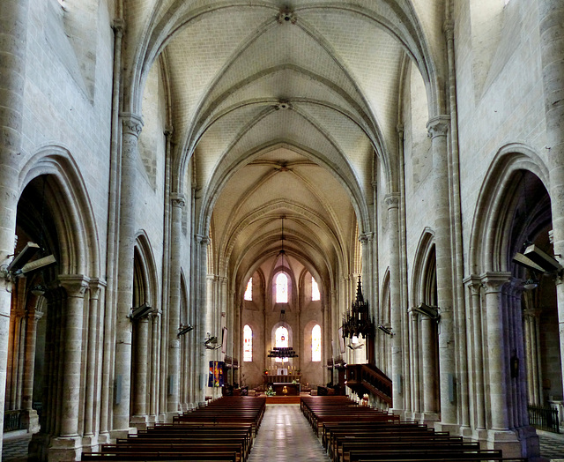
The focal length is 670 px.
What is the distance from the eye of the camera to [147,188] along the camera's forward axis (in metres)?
22.3

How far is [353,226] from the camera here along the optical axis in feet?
136

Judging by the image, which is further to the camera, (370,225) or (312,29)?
(370,225)

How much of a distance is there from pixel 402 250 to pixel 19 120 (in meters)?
17.5

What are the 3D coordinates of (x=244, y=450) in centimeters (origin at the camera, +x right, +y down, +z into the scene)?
(-87, 508, 1559)

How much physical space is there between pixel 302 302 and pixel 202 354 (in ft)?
105

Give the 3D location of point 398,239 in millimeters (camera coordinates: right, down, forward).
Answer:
(4561, 327, 26250)

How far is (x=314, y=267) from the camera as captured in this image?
57.8 metres

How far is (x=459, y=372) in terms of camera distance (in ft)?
56.4

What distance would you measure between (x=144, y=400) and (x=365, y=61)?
14.3 m

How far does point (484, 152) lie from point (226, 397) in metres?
27.1

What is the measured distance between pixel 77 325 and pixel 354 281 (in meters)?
27.7

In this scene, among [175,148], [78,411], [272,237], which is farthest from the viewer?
[272,237]

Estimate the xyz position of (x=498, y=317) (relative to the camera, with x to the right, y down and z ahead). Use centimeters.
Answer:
(515, 206, 1598)

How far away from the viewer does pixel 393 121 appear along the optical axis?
2620 cm

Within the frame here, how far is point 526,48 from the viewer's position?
44.1 ft

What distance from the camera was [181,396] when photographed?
96.6 feet

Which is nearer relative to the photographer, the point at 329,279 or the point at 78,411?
the point at 78,411

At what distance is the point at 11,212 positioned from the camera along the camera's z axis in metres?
10.5

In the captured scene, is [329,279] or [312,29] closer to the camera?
[312,29]

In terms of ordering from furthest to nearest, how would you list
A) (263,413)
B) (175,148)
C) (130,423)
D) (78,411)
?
1. (263,413)
2. (175,148)
3. (130,423)
4. (78,411)

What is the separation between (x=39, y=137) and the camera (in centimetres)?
1283

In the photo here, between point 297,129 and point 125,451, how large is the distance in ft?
76.1
